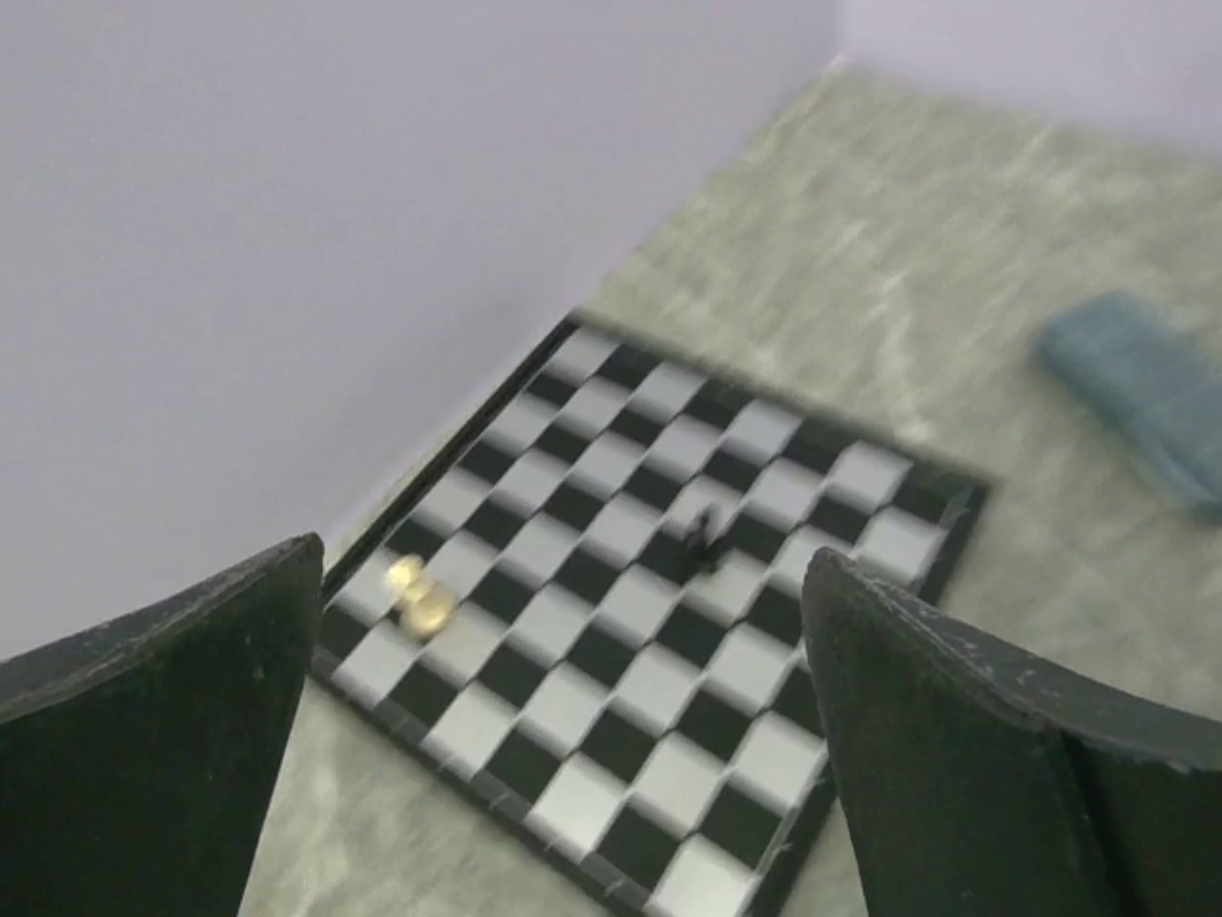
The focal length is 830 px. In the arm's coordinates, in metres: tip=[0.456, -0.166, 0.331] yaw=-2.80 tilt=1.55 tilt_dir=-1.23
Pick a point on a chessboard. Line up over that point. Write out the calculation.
Chessboard: at (604, 698)
Spot straight below the gripper: (693, 893)
Gap right in the picture: about -0.041 m
Gap up in the picture: about 0.095 m
Picture right, in the arm's axes = (cos(yaw), sin(yaw)) = (cos(-2.80), sin(-2.80)) = (-0.942, -0.335)
Picture up, in the arm's axes = (-sin(yaw), cos(yaw)) = (0.335, -0.942)
Move = gap right * picture right + gap up * picture up = -0.041 * (-0.942, -0.335) + 0.095 * (0.335, -0.942) = (0.070, -0.076) m
Goal = tip + move = (0.456, -0.166) + (0.070, -0.076) = (0.526, -0.242) m
Distance to move = sqrt(0.070^2 + (-0.076)^2) = 0.103 m
Lined up before the move (within 0.02 m)? 0.103 >= 0.02, so no
